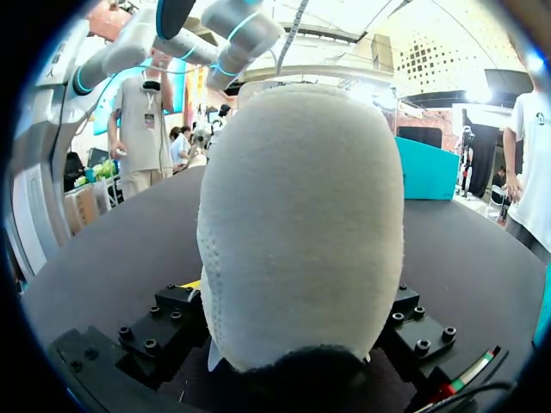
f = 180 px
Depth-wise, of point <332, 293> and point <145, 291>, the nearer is point <332, 293>.
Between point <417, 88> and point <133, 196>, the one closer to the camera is point <133, 196>.
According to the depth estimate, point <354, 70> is 4.4 metres from the camera.
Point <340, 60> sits 4.3 metres from the camera.
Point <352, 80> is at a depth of 4.6 metres.
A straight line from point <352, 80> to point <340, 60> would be 0.8 metres long.
